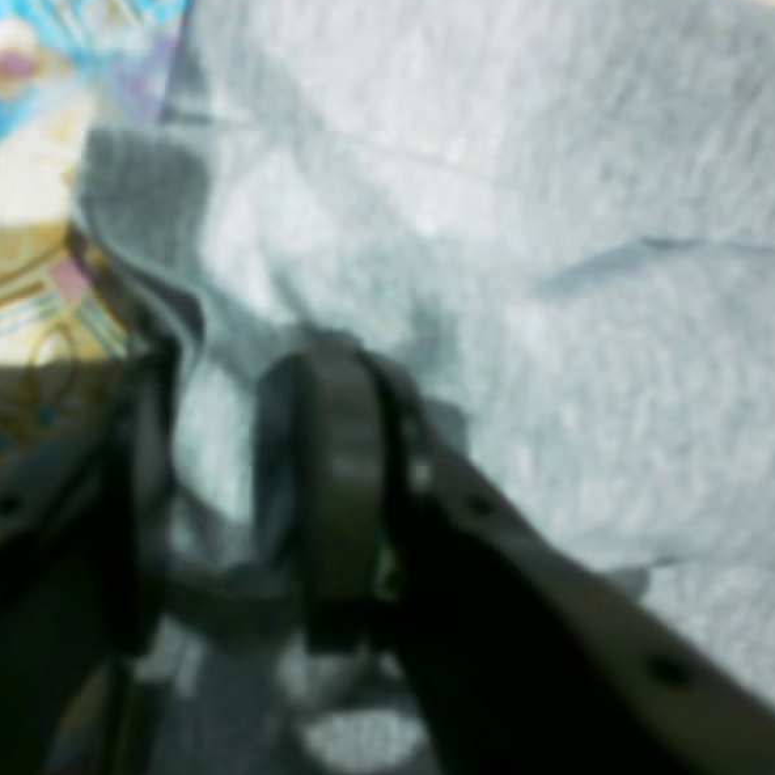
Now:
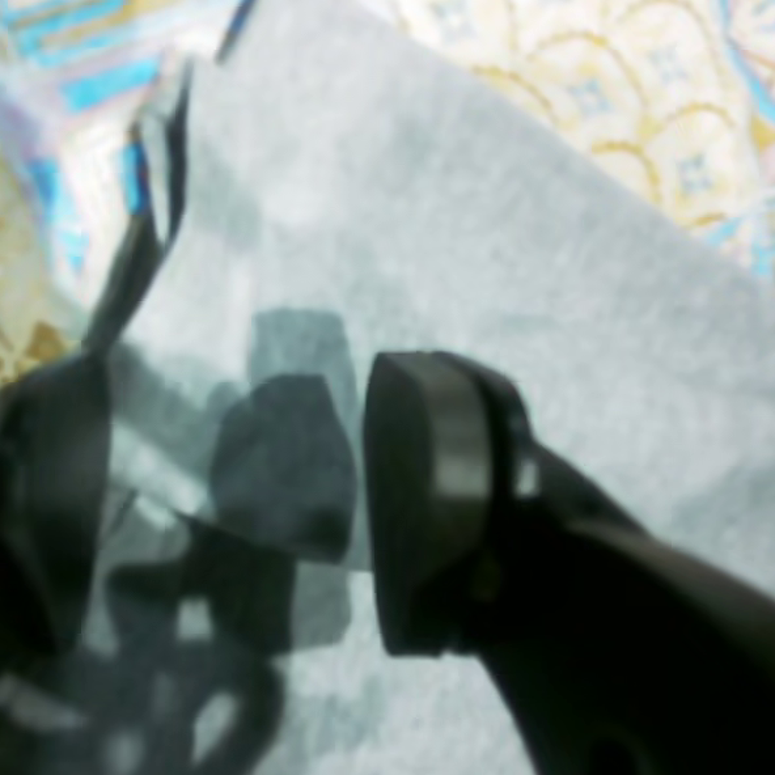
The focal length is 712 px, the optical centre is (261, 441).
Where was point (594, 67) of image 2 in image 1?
out of view
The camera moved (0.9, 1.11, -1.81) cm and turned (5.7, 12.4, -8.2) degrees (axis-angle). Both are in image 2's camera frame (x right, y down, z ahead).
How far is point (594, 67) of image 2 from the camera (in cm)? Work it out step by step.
Same point in image 1: out of view, so can't triangulate
Depth by eye ≈ 17.1 cm
